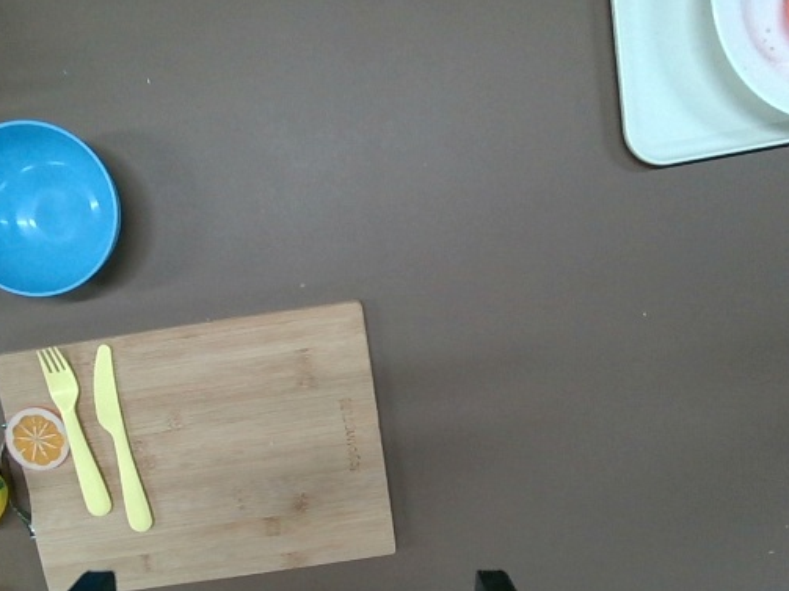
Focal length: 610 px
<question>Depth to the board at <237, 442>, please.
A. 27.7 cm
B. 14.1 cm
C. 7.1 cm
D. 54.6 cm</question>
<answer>D</answer>
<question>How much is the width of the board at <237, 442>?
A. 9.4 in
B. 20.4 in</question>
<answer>A</answer>
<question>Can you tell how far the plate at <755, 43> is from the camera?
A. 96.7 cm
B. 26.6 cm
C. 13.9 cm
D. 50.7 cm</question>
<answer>D</answer>
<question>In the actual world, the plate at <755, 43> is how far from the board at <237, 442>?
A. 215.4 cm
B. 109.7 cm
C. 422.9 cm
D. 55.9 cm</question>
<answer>D</answer>
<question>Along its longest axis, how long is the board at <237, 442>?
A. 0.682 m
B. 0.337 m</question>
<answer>B</answer>
